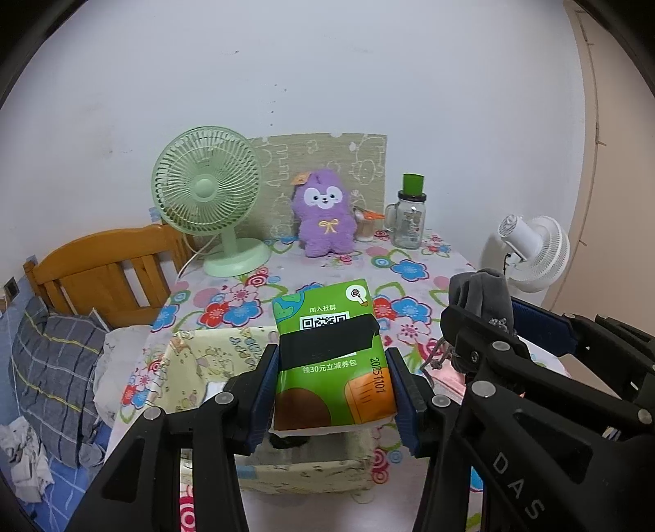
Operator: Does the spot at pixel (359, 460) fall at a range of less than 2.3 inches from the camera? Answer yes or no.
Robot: no
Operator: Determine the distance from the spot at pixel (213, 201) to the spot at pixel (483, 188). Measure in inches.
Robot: 32.3 inches
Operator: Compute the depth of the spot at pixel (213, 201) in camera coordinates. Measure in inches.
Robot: 15.8 inches
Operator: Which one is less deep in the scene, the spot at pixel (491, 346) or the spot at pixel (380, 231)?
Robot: the spot at pixel (491, 346)
